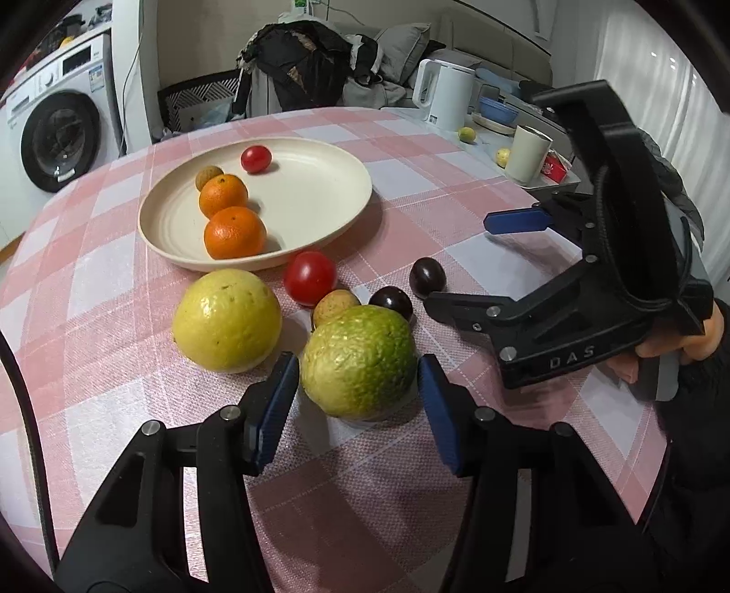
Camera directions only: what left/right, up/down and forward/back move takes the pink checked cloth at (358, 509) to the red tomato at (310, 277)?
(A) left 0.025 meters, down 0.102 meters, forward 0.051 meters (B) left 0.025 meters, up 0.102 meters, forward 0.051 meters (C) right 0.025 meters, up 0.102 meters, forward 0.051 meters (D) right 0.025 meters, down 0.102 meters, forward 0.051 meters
(B) left 0.025 meters, up 0.102 meters, forward 0.051 meters
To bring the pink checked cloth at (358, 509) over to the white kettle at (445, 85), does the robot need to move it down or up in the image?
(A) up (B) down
(A) up
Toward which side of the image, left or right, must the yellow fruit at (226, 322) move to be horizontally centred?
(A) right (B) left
(A) right
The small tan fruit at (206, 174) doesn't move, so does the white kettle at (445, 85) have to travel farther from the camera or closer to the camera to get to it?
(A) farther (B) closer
(B) closer
